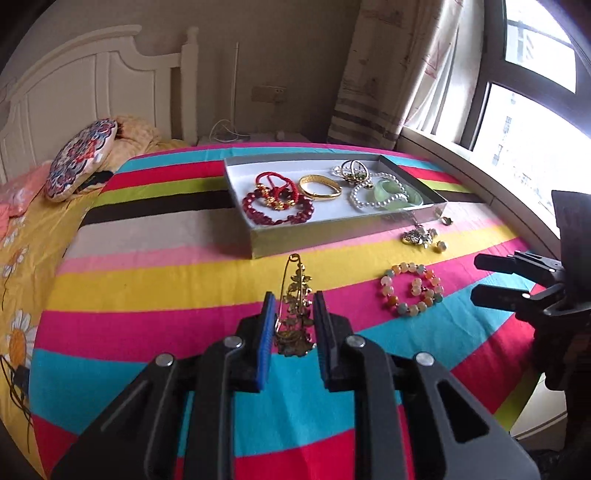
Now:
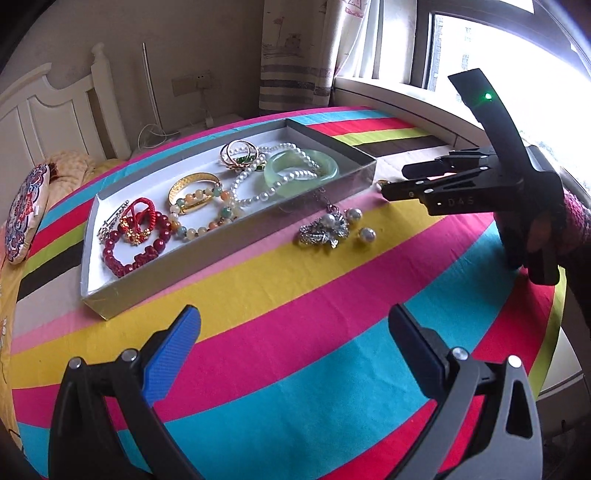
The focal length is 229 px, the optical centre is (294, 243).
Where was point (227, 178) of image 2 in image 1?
[343, 186]
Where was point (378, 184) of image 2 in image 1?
[442, 218]
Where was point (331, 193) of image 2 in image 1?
[417, 216]
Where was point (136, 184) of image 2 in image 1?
[257, 165]
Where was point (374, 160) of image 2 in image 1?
[445, 202]
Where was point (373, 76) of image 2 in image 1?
[432, 132]
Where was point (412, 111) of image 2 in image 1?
[463, 170]
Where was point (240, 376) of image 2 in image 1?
[382, 310]
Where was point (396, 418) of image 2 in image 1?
[466, 350]
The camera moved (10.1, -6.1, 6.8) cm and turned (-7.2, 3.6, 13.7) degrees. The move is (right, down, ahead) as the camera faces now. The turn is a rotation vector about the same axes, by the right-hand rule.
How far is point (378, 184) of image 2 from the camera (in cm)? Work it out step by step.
Same point in image 1: (442, 218)
Lens distortion: too large to triangulate
Estimated depth ≈ 23.6 cm
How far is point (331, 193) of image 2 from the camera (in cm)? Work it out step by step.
Same point in image 1: (417, 216)
Lens distortion: too large to triangulate
Estimated depth ≈ 19.9 cm
